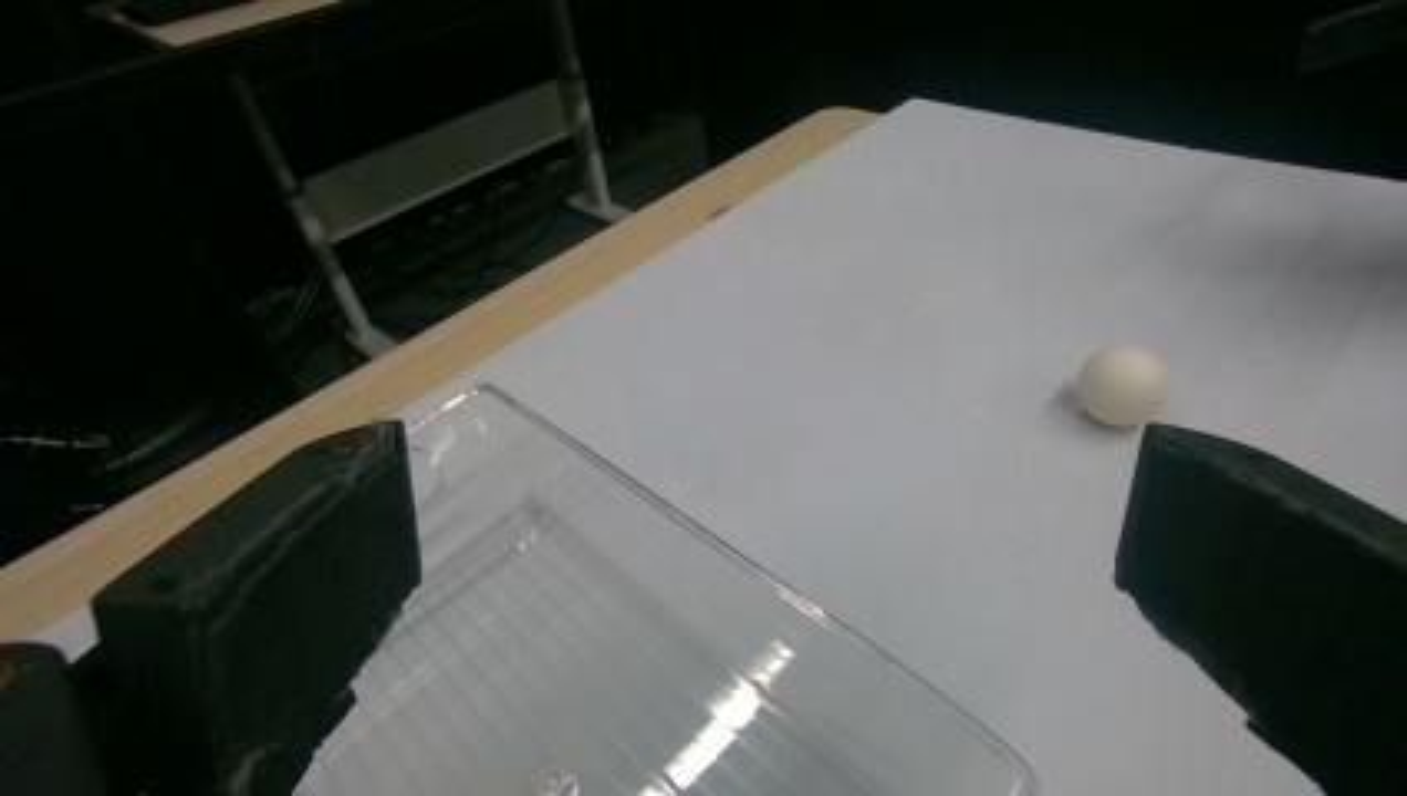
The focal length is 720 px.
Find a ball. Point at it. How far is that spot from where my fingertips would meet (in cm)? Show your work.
Where the fingertips would meet: pixel (765, 446), depth ≈ 11.4 cm
Ball: pixel (1126, 386), depth ≈ 33.8 cm
Ahead = object depth - fingertip depth = 33.8 - 11.4 = 22.4 cm
Right of the fingertips ≈ 19.0 cm
Down from the fingertips ≈ -1.3 cm
Total distance = √(ahead² + right² + down²) = √(22.4² + 19.0² + (-1.3)²) = 29.4 cm
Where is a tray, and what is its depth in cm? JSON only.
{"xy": [698, 538], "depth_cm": 24.8}
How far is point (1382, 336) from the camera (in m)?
0.390
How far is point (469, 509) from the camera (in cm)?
37.5
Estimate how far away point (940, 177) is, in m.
0.586
